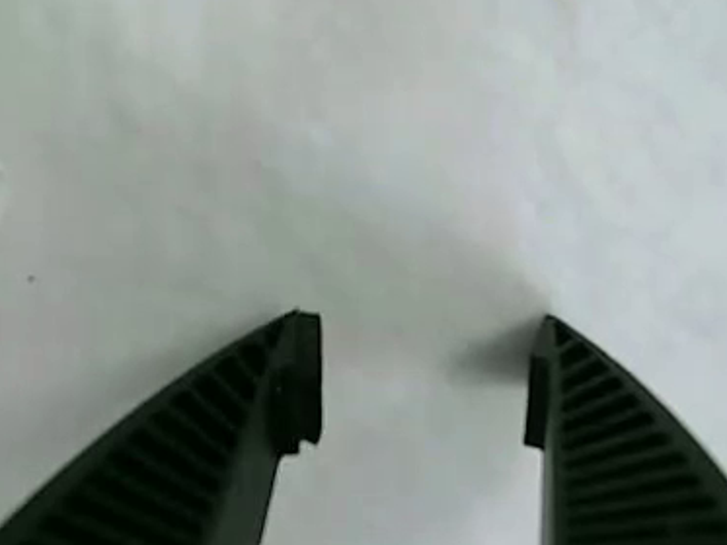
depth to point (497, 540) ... 15.5 centimetres
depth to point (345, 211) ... 14.1 centimetres
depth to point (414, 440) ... 15.1 centimetres
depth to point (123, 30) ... 13.5 centimetres
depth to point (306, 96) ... 13.6 centimetres
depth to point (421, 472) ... 15.2 centimetres
